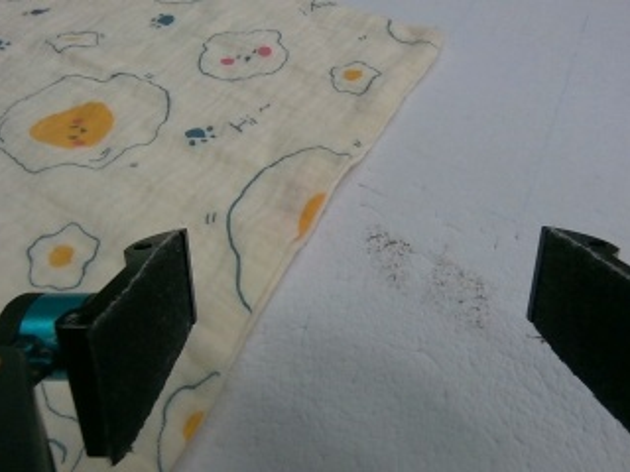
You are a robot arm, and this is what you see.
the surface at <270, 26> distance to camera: 27 cm
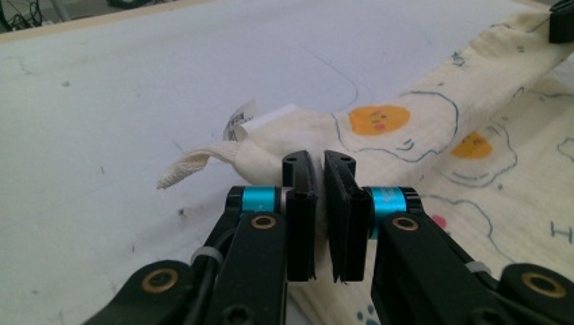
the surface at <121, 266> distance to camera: 13 cm
